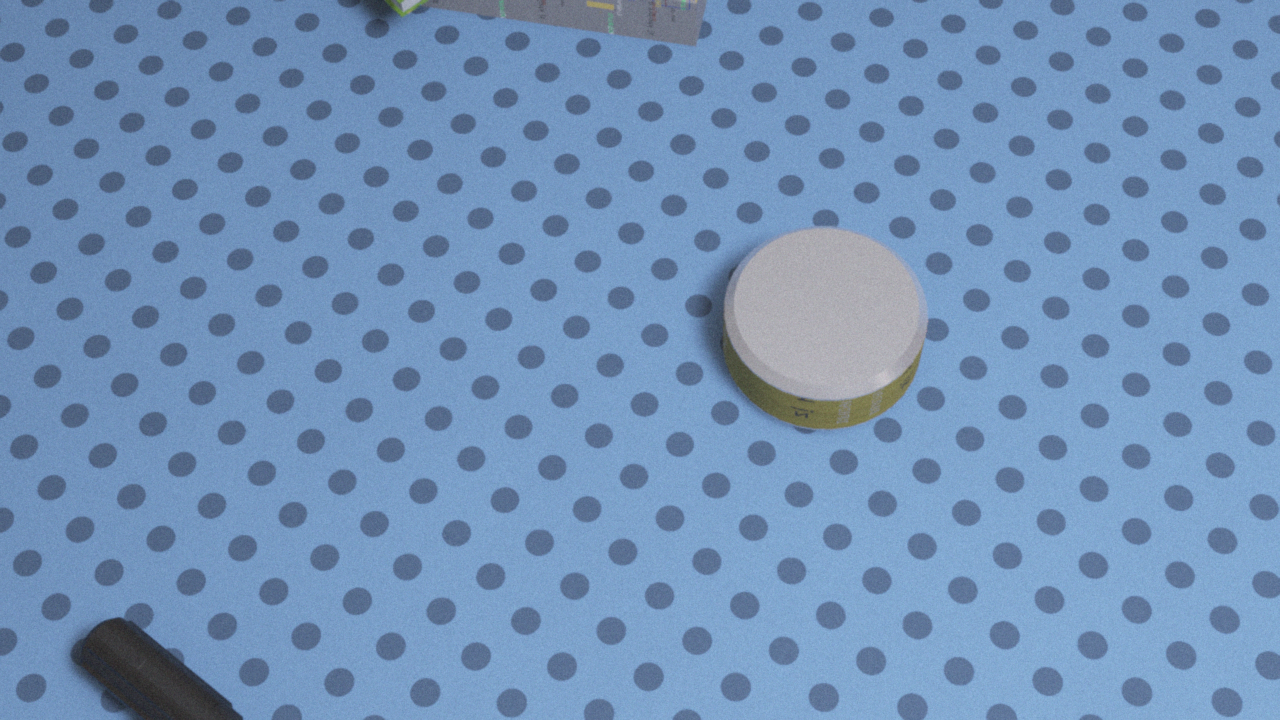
Which of the can located at (824, 327) or pixel (533, 19) is the shorter distance from the camera? Return JSON.

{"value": "can located at (824, 327)"}

I'd like the distance from the camera to pixel (183, 421). In inches, please. No need to be exact. Return JSON.

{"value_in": 31}

What's the camera depth reading for pixel (1238, 74)? In inches, please. No need to be exact. Return JSON.

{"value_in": 34}

What is the depth value of pixel (875, 245)? In inches, please. No need to be exact. Return JSON.

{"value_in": 31}

distance from pixel (763, 338) to the can located at (824, 327)? In inches, please. No need to be exact. Return JSON.

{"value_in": 1}

